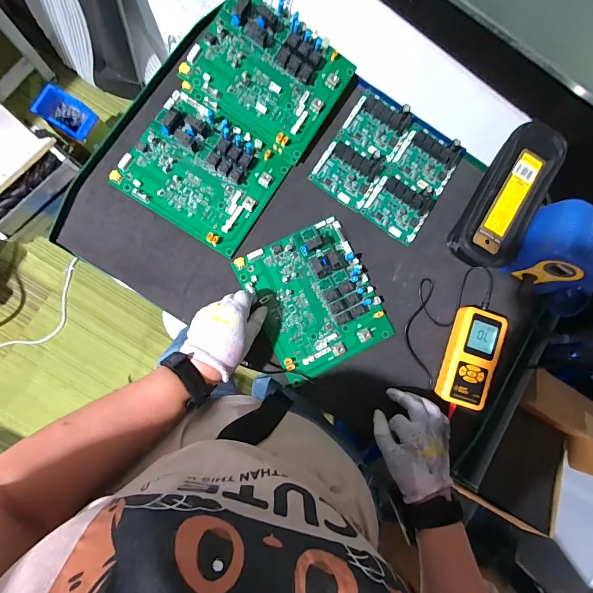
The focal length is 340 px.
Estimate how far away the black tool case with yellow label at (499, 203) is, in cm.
51.5
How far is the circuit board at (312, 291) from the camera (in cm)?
48.5
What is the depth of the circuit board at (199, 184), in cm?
48.6
